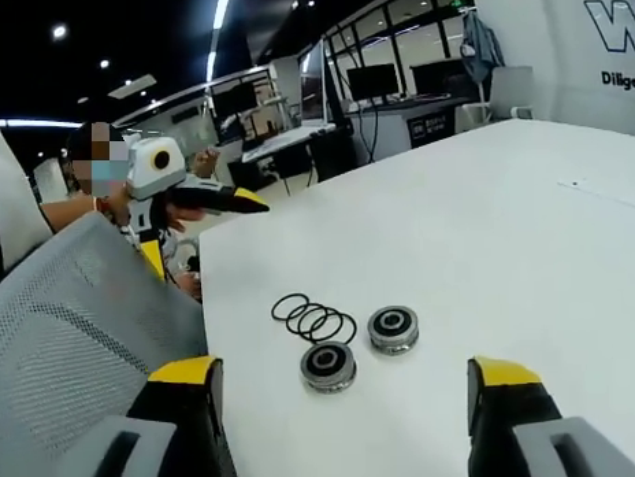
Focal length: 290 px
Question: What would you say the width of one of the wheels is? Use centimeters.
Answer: 4.0

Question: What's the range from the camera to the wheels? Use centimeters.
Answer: 21.6

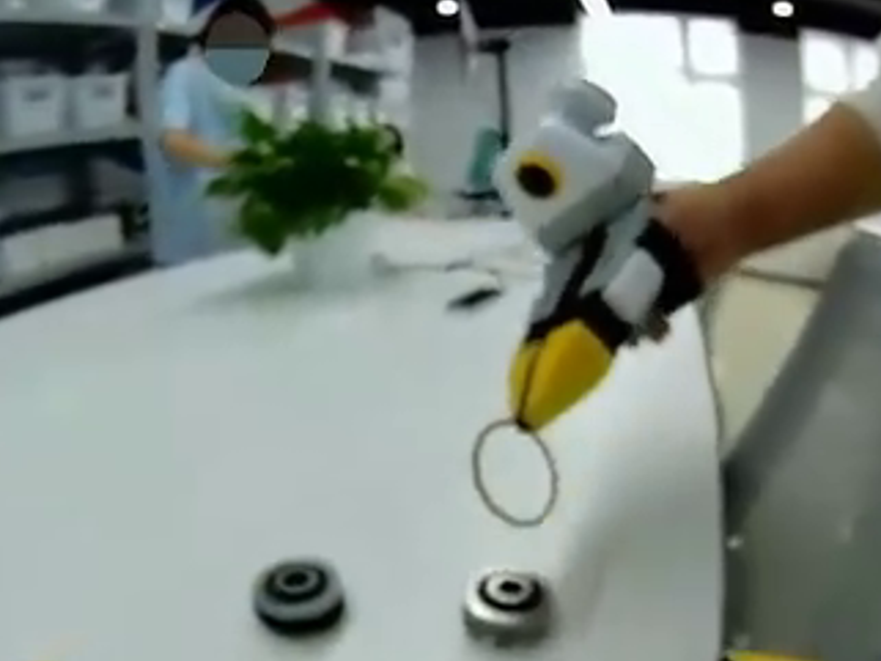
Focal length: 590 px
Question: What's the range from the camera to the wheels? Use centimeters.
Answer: 25.2

